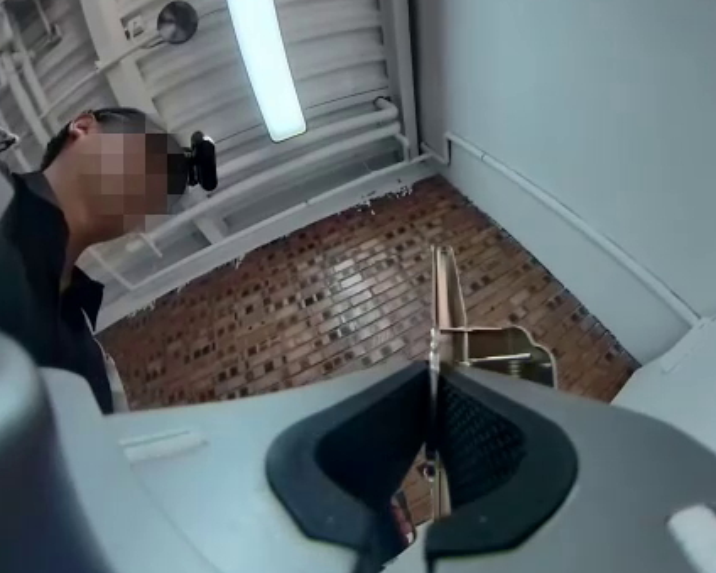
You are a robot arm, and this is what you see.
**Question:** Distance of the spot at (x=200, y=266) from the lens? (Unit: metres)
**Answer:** 1.67 m.

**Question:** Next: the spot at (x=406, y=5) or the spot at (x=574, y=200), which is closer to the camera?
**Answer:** The spot at (x=574, y=200).

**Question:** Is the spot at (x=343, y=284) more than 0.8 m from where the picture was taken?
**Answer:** Yes.

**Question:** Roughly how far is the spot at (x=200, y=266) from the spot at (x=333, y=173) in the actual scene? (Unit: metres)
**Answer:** 1.15 m.

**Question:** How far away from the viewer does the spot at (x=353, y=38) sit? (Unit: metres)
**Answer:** 1.18 m.

